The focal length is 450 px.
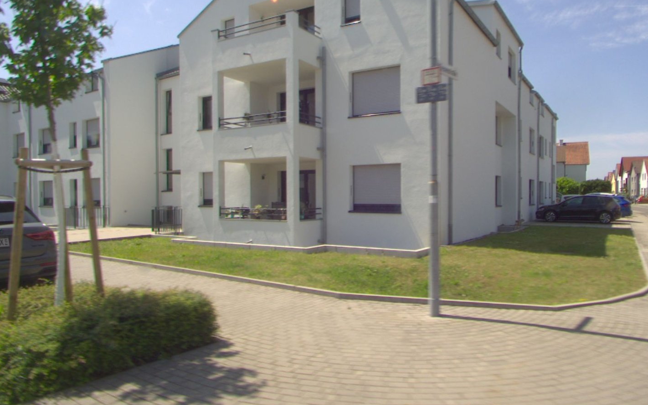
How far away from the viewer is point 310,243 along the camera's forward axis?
46.9 feet

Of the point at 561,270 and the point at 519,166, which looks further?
the point at 519,166

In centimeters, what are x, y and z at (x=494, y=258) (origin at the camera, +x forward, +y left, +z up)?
(1051, -414, -133)

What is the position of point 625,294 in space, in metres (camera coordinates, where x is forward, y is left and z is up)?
(6.54, -4.70, -1.39)

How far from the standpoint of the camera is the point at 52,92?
5158mm

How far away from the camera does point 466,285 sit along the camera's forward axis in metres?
8.90

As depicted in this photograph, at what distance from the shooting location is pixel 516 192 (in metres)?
21.1

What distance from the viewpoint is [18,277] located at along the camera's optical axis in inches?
193

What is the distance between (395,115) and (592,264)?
261 inches

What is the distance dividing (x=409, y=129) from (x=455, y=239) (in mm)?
3578

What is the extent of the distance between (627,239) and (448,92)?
12187mm

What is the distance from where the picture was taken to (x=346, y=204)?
14.3 meters

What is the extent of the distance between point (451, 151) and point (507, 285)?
18.5ft

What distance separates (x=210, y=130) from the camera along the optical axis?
58.6 feet

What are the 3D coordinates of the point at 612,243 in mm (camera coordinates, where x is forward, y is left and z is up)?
(12867, -8812, -1200)

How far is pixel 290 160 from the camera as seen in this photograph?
13.6 meters

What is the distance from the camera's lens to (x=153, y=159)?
78.5 ft

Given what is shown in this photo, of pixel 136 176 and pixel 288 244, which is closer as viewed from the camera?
pixel 288 244

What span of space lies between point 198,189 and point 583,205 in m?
19.0

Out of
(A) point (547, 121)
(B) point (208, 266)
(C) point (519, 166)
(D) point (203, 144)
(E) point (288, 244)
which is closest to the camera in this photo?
(B) point (208, 266)

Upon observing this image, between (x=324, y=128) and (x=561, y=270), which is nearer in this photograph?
(x=561, y=270)

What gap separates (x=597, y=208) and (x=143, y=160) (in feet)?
76.4

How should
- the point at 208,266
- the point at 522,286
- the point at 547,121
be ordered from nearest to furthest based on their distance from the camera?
the point at 522,286
the point at 208,266
the point at 547,121
